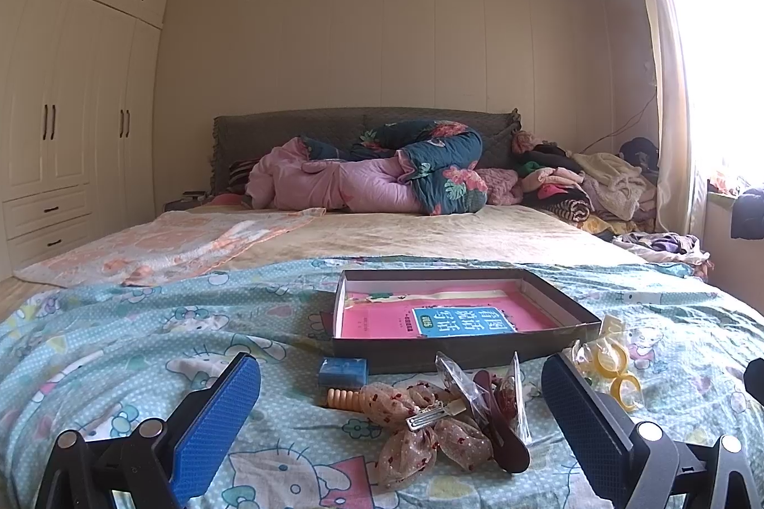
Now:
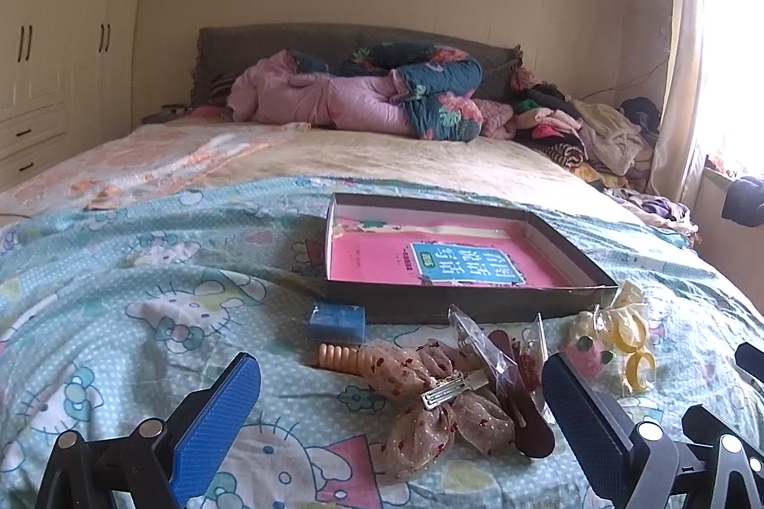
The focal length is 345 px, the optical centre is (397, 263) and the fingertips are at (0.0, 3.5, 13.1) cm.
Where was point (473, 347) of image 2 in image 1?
[453, 382]
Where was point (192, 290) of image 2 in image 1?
[223, 351]
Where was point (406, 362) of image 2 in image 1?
[395, 396]
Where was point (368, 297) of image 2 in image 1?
[369, 351]
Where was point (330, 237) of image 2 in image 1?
[342, 308]
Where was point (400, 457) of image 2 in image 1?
[389, 470]
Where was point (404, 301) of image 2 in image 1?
[401, 353]
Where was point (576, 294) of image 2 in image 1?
[559, 333]
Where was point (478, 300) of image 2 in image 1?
[467, 348]
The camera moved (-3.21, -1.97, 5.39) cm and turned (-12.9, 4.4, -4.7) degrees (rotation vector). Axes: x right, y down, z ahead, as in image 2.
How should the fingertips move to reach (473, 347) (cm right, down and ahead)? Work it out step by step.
Match in image 1: (453, 382)
Lens distortion: small
With the camera's turn undone = (453, 382) rotated by (12.9, -4.4, 4.7) degrees = (418, 302)
Parallax in x = 418 - 473 = -55 px
Pixels from centre = 418 - 397 = 21 px
Depth = (focal length · move right - pixels from centre · move ahead) / parallax = (345 · (-3.21) - 21 · 5.39) / (-55) = (-1107.45 - 113.19) / (-55) = -1220.64 / (-55) = 22.2 cm
Right of the camera ≈ 5.0 cm
Down from the camera ≈ 5.6 cm
Offset = (right, down, depth) - fingertips = (5.0, 5.6, 22.2) - (0.0, 3.5, 13.1) = (5.0, 2.1, 9.1) cm
Between the fingers? no
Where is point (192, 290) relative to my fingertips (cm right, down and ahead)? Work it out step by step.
Match in image 1: (223, 351)
Lens distortion: too large to triangulate
Depth by eye ≈ 27.1 cm
Right of the camera ≈ -18.6 cm
Down from the camera ≈ 2.4 cm
Offset = (right, down, depth) - fingertips = (-18.6, 2.4, 27.1) - (0.0, 3.5, 13.1) = (-18.6, -1.1, 14.0) cm
Between the fingers? no
